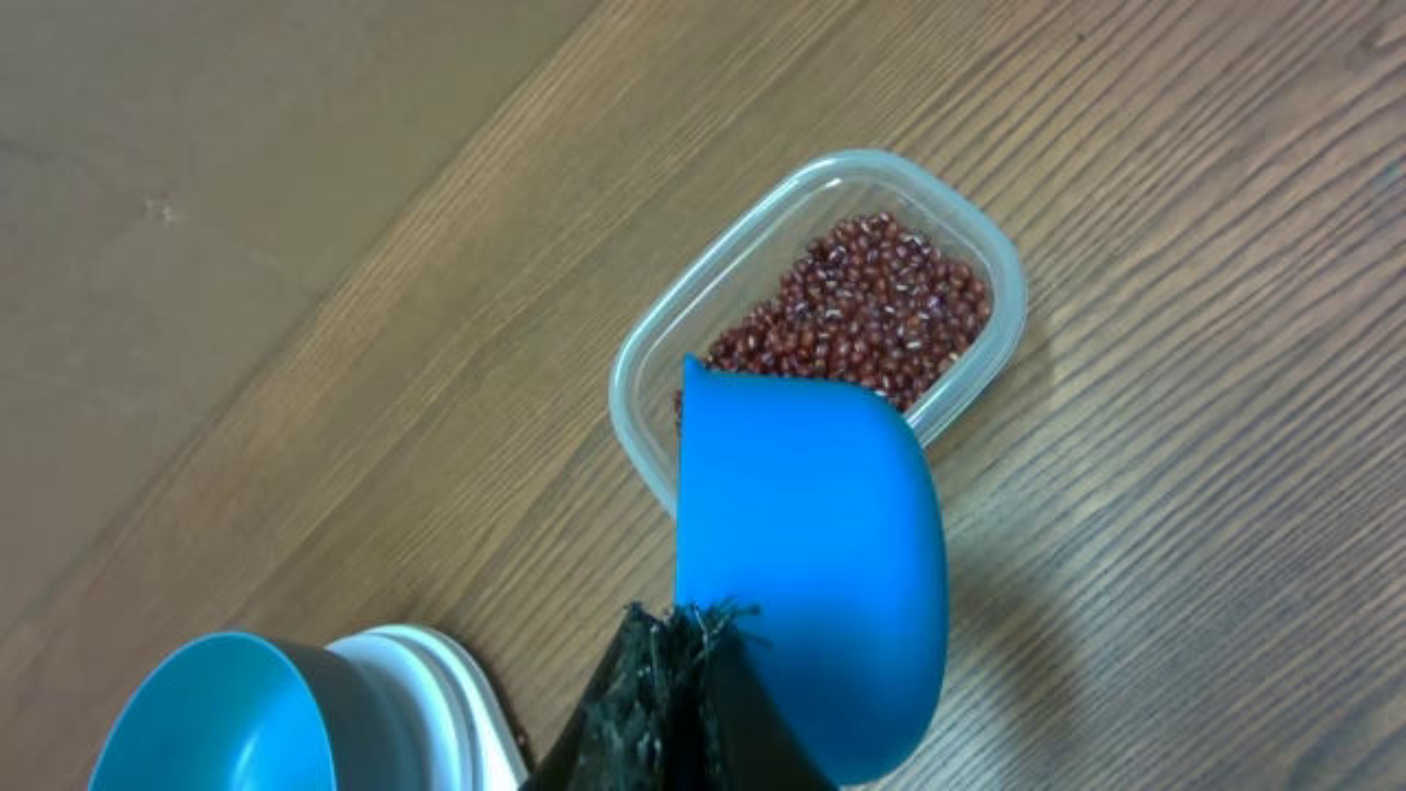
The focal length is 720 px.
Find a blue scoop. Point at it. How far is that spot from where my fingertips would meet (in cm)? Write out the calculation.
Where the fingertips would meet: pixel (695, 653), depth ~ 9.5 cm
Blue scoop: pixel (807, 495), depth ~ 11.5 cm
Ahead = object depth - fingertip depth = 11.5 - 9.5 = 2.0 cm
Right of the fingertips ~ 1.8 cm
Down from the fingertips ~ -1.8 cm
Total distance = sqrt(ahead**2 + right**2 + down**2) = sqrt(2.0**2 + 1.8**2 + (-1.8)**2) = 3.2 cm
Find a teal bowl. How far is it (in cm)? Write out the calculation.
Pixel: (255, 715)
Opposite edges: (124, 711), (398, 711)
Apparent span = 398 - 124 = 274 px
Real span ~ 13.1 cm
Distance from the camera = focal length * real span / apparent span = 720 * 13.1 / 274 = 34.4 cm
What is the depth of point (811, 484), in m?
0.117
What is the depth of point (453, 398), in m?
0.440
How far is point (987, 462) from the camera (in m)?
0.295
